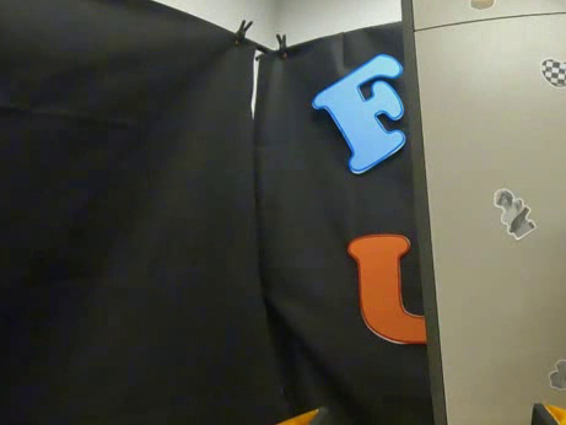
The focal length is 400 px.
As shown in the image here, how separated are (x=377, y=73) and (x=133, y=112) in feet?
2.04

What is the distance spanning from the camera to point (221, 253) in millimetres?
959

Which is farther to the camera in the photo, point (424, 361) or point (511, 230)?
point (424, 361)

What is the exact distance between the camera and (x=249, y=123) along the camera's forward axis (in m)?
1.09

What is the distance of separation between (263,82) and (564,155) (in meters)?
0.94

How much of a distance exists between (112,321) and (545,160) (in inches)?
31.46

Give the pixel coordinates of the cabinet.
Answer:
(515, 166)

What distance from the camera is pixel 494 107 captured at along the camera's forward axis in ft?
1.32

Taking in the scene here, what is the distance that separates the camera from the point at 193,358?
0.84 meters

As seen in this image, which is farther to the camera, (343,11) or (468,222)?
(343,11)

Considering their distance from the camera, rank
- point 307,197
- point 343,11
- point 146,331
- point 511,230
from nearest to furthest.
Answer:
1. point 511,230
2. point 146,331
3. point 307,197
4. point 343,11

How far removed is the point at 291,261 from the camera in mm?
1051

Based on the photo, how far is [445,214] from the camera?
42.6 cm

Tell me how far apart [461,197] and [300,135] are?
71.7cm

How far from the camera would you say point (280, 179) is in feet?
3.57

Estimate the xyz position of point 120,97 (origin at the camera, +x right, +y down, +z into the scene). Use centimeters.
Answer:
(-38.0, -27.9, 78.9)

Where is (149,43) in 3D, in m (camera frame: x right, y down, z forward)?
(-0.362, -0.445, 0.835)

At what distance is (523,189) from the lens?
37.7 cm
